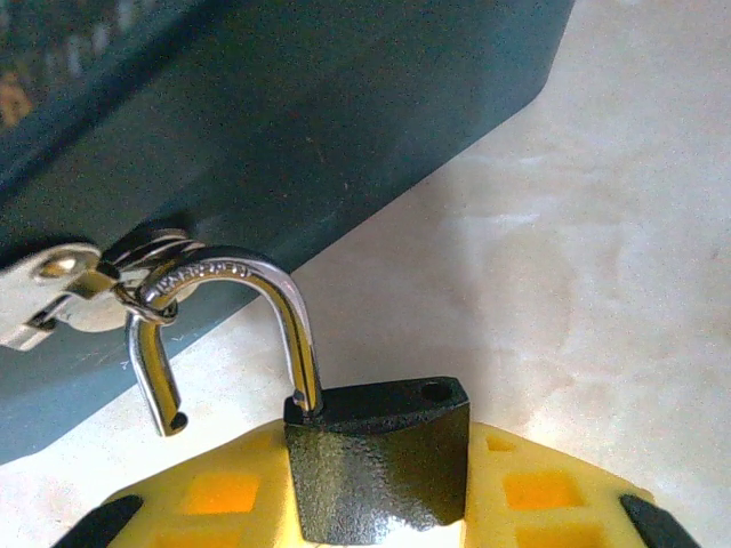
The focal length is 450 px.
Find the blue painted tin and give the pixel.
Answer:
[344, 126]

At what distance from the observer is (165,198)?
0.055m

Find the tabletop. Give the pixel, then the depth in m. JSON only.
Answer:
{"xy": [594, 228], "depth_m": 0.093}

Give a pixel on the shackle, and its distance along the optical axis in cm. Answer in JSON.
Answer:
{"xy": [286, 308], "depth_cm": 7.4}

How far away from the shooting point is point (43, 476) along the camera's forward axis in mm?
117

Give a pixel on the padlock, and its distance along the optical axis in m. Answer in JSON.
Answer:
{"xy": [376, 456], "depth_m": 0.073}

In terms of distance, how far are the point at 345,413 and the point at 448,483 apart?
0.020 metres

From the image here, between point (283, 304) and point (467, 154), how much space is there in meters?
0.054

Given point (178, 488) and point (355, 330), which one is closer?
point (178, 488)

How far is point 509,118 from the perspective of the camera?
0.097 meters

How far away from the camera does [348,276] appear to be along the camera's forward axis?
4.06 inches

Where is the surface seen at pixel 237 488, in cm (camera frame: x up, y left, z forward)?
(-3.1, 1.9, 6.7)

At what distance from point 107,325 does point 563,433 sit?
8.9 cm

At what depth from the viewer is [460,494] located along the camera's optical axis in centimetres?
7.5

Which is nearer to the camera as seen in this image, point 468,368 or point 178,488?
point 178,488

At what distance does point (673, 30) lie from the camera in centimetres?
9.2

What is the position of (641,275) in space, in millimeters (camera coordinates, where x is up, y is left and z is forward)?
(1, -56, 90)

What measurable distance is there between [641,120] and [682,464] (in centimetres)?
6.9

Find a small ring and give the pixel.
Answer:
(146, 300)

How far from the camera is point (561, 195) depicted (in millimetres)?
94

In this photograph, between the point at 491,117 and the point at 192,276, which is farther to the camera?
the point at 491,117

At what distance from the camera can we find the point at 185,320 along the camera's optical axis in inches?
3.72
